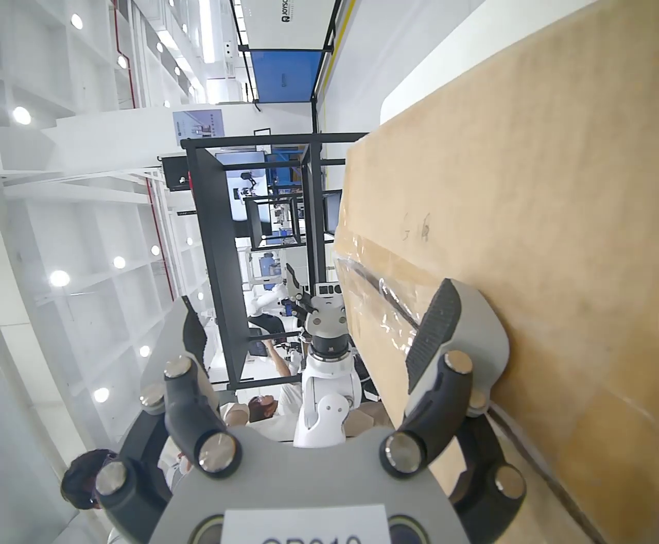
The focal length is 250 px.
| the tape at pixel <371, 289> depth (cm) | 20.2 |
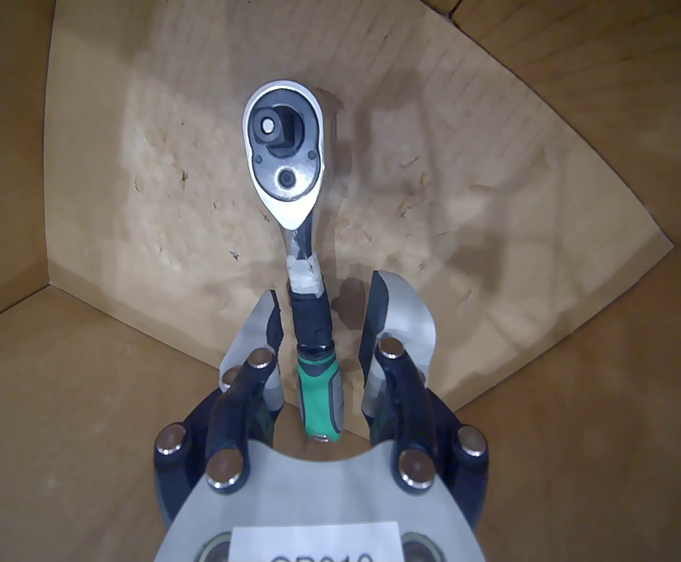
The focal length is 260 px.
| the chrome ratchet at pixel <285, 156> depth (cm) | 9.1 |
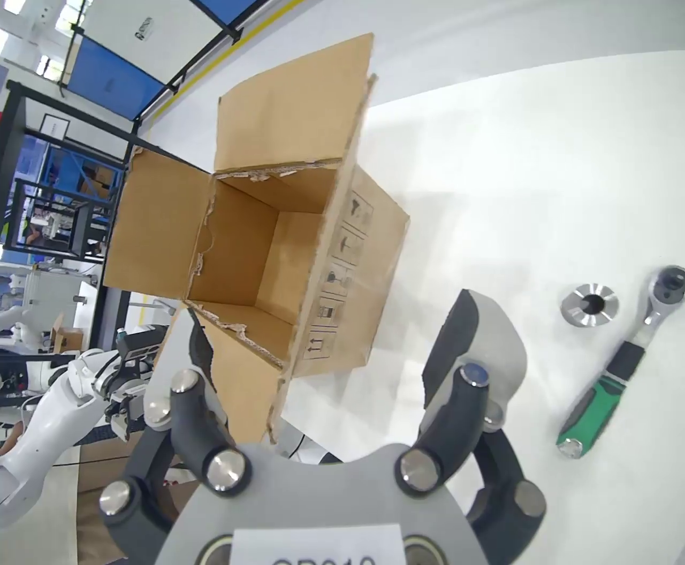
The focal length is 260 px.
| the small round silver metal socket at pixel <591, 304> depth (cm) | 22.3 |
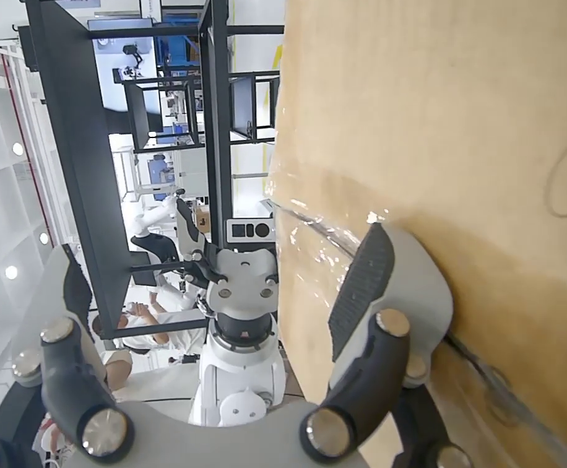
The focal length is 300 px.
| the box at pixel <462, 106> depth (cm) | 8.3 |
